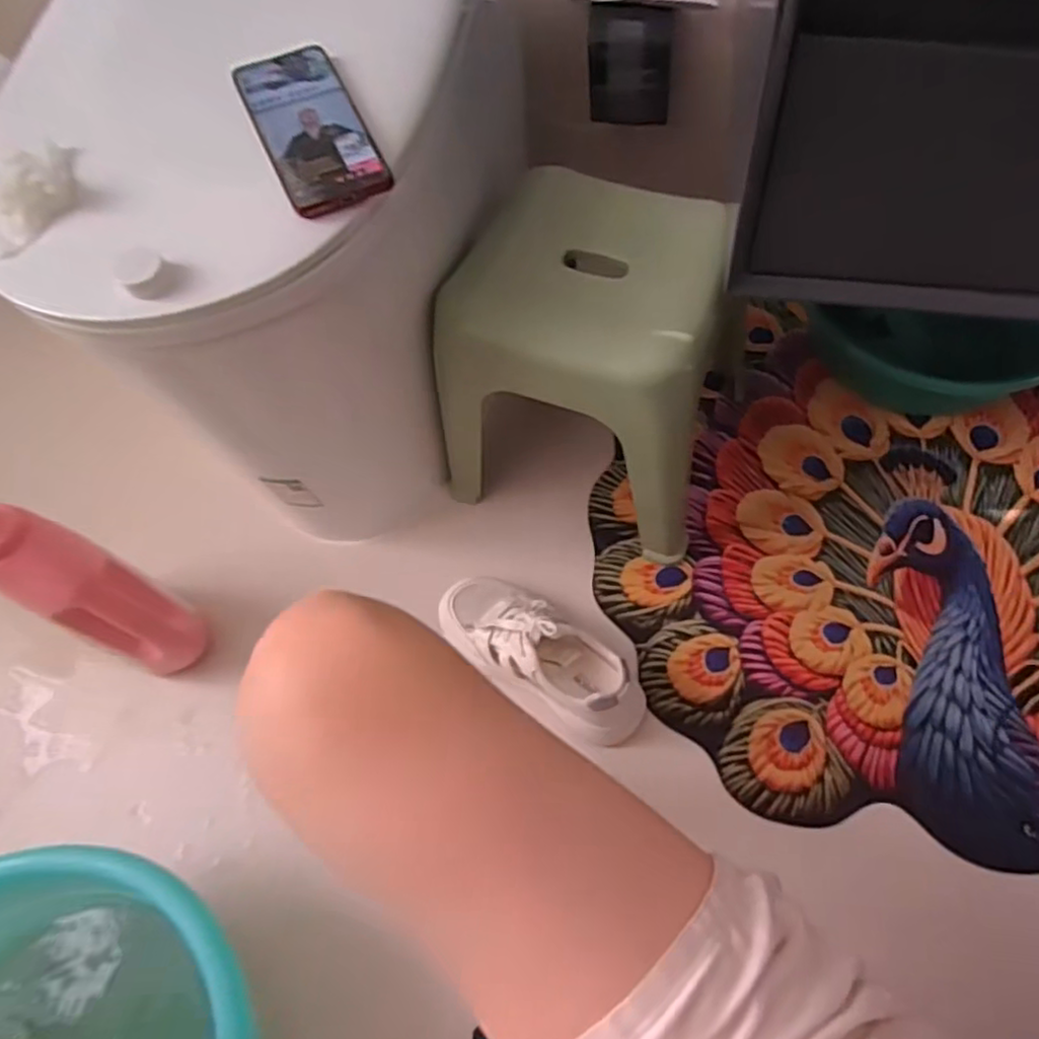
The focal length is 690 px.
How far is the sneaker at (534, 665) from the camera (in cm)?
72.2
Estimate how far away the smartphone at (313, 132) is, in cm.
52.0
